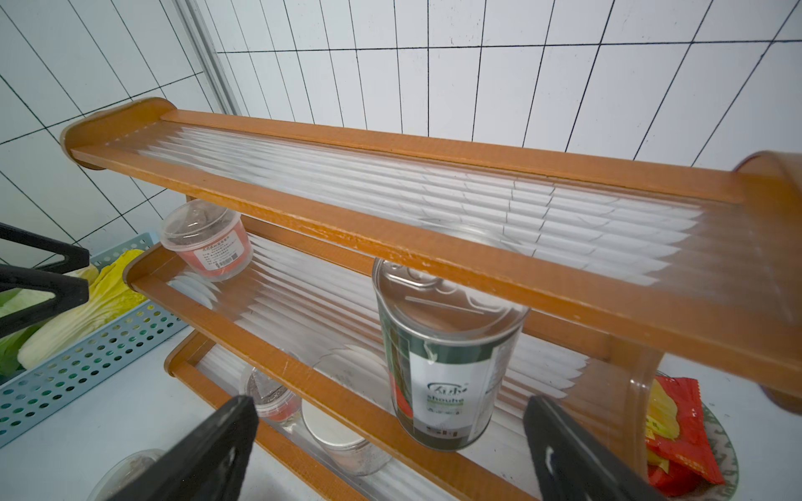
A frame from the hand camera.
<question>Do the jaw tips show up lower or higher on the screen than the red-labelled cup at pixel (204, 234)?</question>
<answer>lower</answer>
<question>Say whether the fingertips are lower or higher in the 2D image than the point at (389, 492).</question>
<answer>higher</answer>
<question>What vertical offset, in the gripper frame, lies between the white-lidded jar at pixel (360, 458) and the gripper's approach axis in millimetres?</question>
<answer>193 mm down</answer>
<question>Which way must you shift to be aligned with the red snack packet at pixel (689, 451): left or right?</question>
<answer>right</answer>
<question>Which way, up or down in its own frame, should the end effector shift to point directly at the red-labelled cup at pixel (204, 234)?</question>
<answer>down</answer>
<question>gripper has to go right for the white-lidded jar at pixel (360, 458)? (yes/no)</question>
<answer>no</answer>
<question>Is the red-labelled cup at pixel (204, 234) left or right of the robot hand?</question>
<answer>left</answer>
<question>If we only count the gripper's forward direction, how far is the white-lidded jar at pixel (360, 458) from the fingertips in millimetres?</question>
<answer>92 mm</answer>
